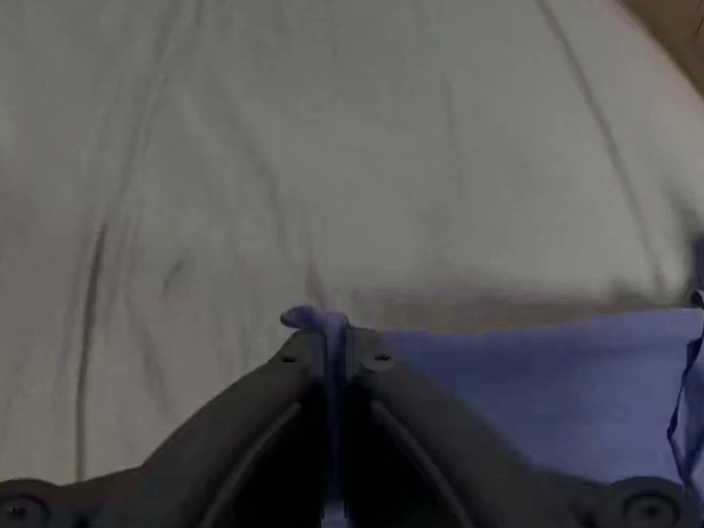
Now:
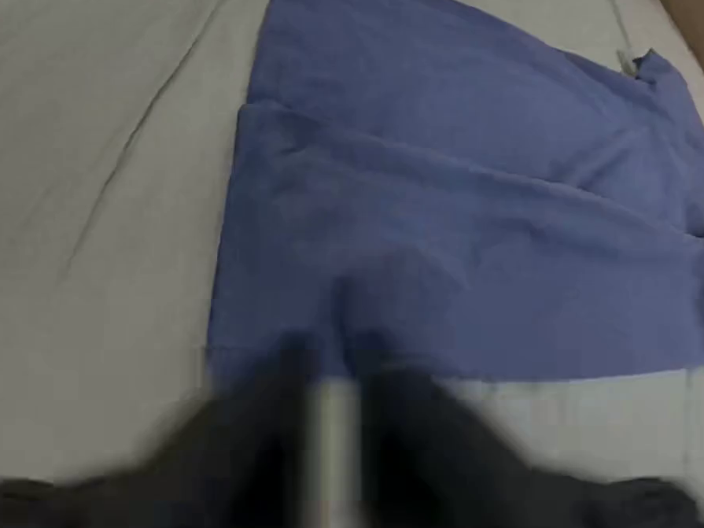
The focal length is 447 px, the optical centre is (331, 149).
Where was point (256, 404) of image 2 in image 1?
on the gripper
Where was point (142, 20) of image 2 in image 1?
[3, 439]
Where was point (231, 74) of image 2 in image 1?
hidden
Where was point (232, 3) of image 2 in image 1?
[81, 375]
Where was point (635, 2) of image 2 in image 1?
out of view
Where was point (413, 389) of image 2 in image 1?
on the gripper
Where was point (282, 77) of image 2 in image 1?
hidden
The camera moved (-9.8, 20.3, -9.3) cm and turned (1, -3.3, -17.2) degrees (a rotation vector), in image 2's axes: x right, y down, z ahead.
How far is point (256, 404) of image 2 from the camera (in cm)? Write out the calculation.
Same point in image 1: it moves with the camera, so can't triangulate
Depth by eye ≈ 7.8 cm
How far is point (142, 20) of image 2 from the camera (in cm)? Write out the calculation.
Same point in image 1: (3, 439)
Lens distortion: too large to triangulate
Depth by eye ≈ 28.5 cm
